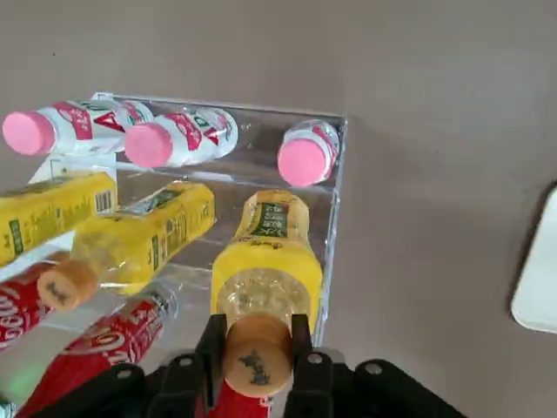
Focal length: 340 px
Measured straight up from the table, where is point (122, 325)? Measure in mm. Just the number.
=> 260
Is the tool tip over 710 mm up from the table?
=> no
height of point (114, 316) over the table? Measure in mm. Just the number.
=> 253
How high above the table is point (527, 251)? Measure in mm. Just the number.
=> 0
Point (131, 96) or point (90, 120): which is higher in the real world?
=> point (90, 120)
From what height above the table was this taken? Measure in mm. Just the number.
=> 477
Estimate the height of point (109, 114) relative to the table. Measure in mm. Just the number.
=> 100
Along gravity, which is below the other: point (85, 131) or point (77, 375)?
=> point (85, 131)
